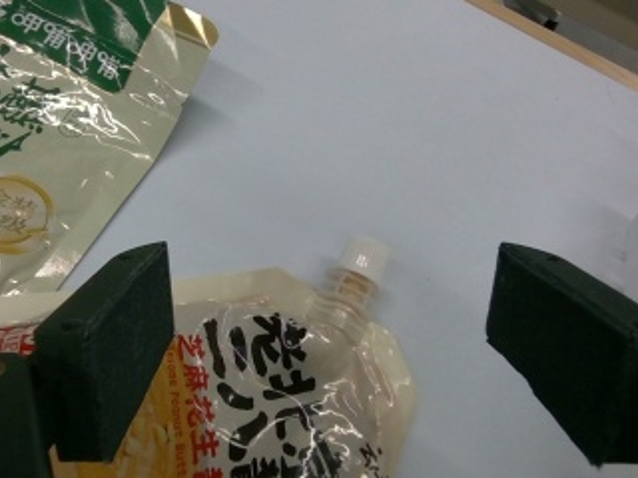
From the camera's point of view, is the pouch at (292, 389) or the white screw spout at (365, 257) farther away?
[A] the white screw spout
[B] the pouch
A
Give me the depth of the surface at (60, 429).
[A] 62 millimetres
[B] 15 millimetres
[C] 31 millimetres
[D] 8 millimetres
A
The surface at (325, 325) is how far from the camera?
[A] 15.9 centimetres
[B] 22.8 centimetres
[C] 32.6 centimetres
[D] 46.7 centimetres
A
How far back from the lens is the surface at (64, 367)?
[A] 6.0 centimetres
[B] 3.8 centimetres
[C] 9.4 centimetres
A
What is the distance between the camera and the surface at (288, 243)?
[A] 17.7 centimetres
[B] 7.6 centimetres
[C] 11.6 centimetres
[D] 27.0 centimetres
A
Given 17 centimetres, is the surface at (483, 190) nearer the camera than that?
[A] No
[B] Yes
A
